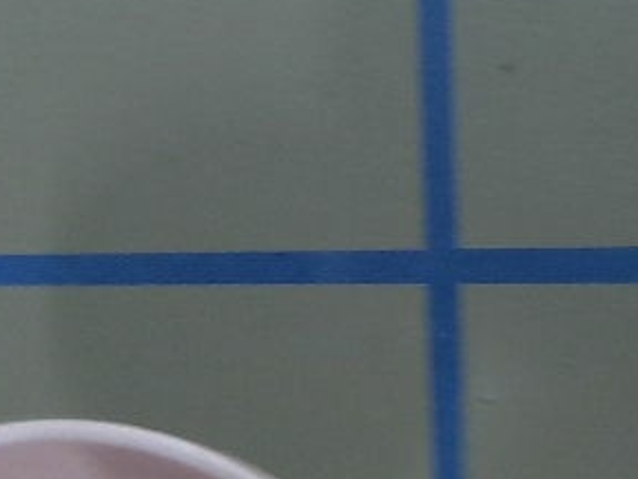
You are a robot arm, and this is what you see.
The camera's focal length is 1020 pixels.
Between point (9, 80) and point (612, 12), the one that comes first in depth is point (612, 12).
Point (18, 191) sits 0.340m from the camera.
Seen from the camera, point (160, 58) lies at a depth of 0.333m.
The 3D distance between point (311, 229) and point (18, 191) comes to 0.100m.
By my estimate, point (224, 45) is 0.326m from the camera.
From the lens, point (182, 375) is about 0.323m away.
Relative to the camera, point (311, 229) sits at a depth of 0.312m.
